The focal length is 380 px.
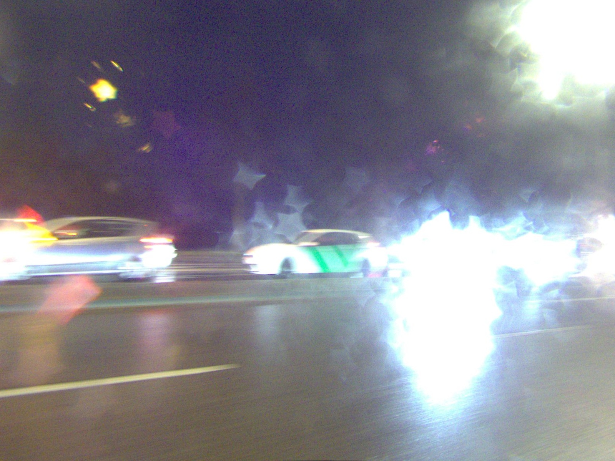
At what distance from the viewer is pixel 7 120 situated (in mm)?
35918

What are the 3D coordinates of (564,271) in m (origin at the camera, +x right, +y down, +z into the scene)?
(9.16, 1.39, 13.04)

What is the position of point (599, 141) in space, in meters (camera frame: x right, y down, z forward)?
(10.41, -3.06, 13.02)

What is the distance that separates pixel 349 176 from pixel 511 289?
27532 millimetres

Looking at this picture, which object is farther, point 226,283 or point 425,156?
point 425,156

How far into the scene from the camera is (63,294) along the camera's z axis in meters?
6.81

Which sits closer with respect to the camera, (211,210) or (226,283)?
(226,283)

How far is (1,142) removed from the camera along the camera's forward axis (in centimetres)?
2875

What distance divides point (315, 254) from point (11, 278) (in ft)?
23.7

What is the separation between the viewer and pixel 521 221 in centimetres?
5650

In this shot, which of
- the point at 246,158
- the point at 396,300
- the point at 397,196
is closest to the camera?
the point at 396,300

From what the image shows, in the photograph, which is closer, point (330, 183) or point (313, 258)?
point (313, 258)

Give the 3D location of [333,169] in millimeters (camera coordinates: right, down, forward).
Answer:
(2643, -5860, 37842)

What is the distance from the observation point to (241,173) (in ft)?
81.3

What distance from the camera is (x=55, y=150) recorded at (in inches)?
1390

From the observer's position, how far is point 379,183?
26707 mm

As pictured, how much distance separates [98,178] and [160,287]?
31.1 meters

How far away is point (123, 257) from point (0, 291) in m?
2.95

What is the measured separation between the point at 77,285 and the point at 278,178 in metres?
17.8

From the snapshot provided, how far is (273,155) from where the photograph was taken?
22.4m

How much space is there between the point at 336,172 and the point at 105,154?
20720 millimetres

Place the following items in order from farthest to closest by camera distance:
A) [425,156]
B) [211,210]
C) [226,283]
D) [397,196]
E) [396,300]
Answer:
[425,156] → [211,210] → [397,196] → [226,283] → [396,300]

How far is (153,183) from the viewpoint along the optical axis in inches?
1976
